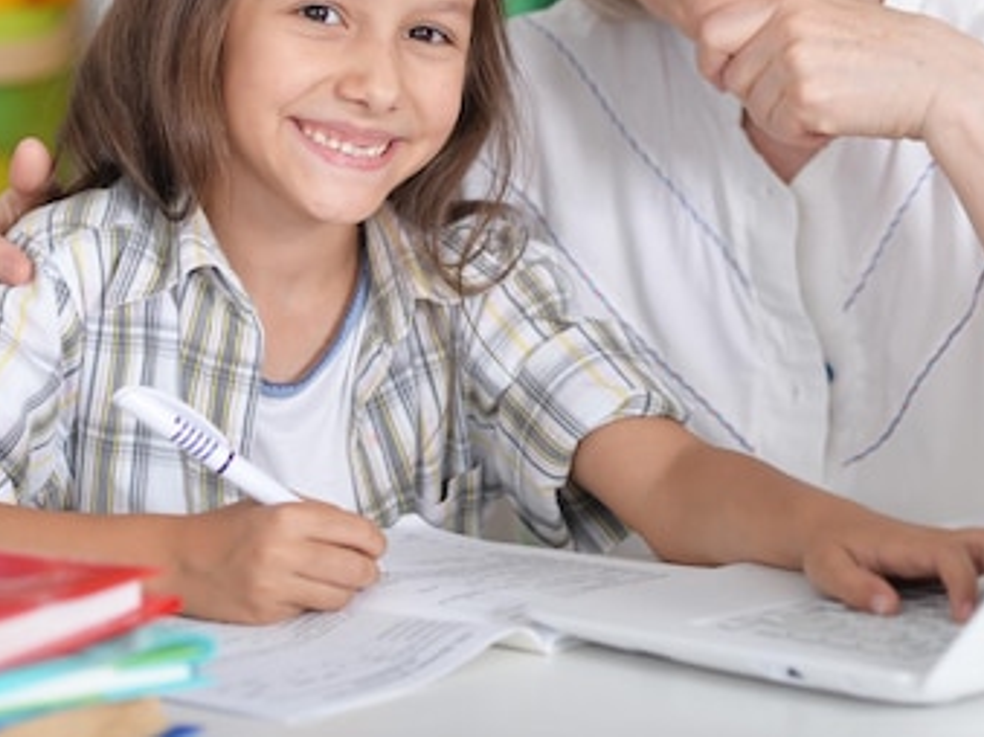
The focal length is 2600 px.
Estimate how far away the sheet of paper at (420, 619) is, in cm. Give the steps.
Edge pixels: (176, 703), (647, 563)
Physical span ≈ 22.7 cm
Span in the image = √((647 - 176)² + (703 - 563)²) = 491 px
Distance = focal length · physical span / span in the image = 2600 · 22.7 / 491 = 120.2 cm
